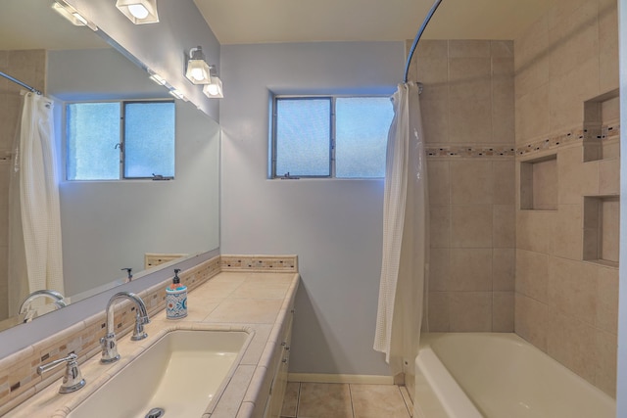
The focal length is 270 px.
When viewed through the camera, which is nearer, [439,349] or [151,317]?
[151,317]

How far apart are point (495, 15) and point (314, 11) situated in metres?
1.12

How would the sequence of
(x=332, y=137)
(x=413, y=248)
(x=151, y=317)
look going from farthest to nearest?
(x=332, y=137), (x=413, y=248), (x=151, y=317)

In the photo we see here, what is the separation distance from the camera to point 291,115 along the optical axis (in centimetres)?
213

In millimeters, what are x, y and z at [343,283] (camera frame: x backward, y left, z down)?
(-1973, -219, 546)

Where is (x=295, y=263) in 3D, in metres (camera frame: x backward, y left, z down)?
(-1.96, 0.13, 0.40)

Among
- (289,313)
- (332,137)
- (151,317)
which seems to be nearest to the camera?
(151,317)

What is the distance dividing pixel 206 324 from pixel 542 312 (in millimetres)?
1968

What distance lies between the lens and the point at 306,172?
6.93 feet

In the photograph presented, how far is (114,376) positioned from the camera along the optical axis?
0.78 m

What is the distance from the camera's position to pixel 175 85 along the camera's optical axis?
4.74 feet

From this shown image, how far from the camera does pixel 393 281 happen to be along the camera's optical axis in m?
1.73

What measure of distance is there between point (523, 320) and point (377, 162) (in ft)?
4.87

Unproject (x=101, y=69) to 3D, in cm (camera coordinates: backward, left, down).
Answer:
(-102, 80, -53)

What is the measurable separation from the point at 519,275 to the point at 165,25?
104 inches

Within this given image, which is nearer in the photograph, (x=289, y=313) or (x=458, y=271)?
(x=289, y=313)

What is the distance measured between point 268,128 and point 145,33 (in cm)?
92

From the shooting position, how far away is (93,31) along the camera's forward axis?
0.95 metres

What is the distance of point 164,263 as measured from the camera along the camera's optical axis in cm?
138

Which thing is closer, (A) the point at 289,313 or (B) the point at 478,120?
(A) the point at 289,313

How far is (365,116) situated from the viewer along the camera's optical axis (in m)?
2.10

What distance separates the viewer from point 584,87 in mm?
1410

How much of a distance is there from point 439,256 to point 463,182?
22.0 inches
